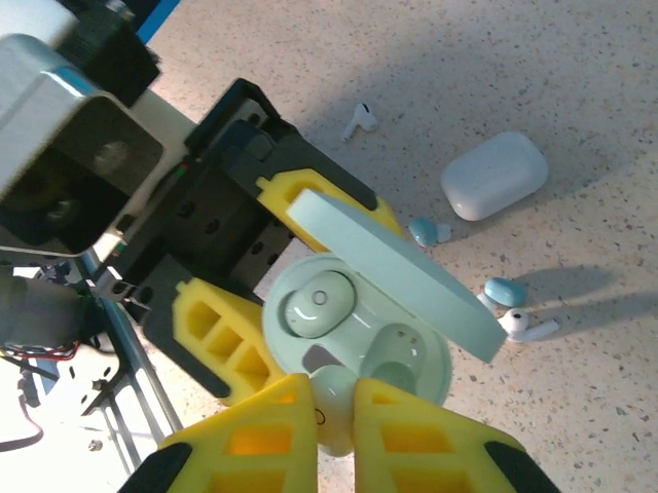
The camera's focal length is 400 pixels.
(1) Can you tell me which is farther away, the closed white case @ (494, 175) or the white stem earbud @ (359, 117)?
A: the white stem earbud
B: the closed white case
Solution: A
(2) Can you tell me which is farther away, the spot at pixel (29, 237) or the table @ (576, 62)?
A: the spot at pixel (29, 237)
B: the table @ (576, 62)
Solution: B
(3) Can you tell me which is farther away, the spot at pixel (68, 287) or the spot at pixel (186, 221)?
A: the spot at pixel (68, 287)
B: the spot at pixel (186, 221)
Solution: A
